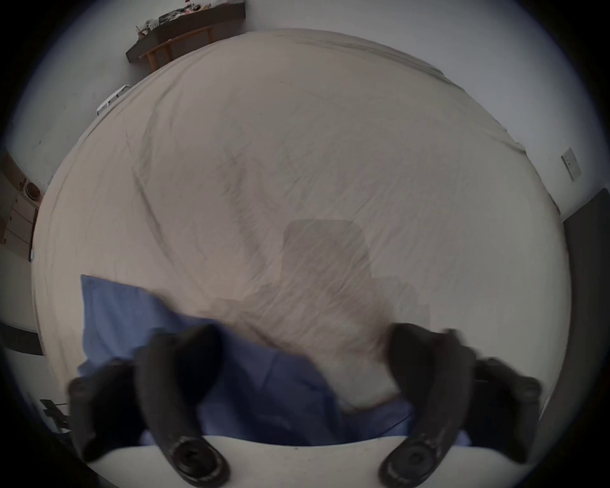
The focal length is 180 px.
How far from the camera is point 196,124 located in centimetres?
14.6

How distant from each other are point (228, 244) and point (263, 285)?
1.34 inches

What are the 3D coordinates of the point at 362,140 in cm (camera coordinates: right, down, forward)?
(5.4, -9.7, 14.5)

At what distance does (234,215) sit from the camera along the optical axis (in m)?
0.113

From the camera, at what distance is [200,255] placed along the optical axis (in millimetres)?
103

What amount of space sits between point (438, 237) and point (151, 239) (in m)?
0.220

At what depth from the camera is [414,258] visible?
109 mm

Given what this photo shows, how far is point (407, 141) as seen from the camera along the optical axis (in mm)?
152

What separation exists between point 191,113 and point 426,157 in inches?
10.90

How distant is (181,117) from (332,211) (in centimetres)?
22.2

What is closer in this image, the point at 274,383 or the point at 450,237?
the point at 274,383

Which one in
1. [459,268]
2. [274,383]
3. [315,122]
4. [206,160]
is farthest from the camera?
[315,122]

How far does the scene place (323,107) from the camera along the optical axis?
16.1cm

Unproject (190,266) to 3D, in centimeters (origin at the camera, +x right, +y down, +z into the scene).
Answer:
(-7.3, 1.4, 10.0)

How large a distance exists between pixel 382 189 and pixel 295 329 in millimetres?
115

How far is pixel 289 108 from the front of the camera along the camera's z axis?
15.7cm

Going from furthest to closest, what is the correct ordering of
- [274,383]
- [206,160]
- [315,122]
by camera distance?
[315,122], [206,160], [274,383]

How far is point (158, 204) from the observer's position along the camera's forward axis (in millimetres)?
113

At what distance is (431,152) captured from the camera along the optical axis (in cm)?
15.1

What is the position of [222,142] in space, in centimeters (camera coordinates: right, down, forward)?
(-7.4, -9.2, 13.6)

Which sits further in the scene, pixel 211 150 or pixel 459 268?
pixel 211 150

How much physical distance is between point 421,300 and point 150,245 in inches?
7.67
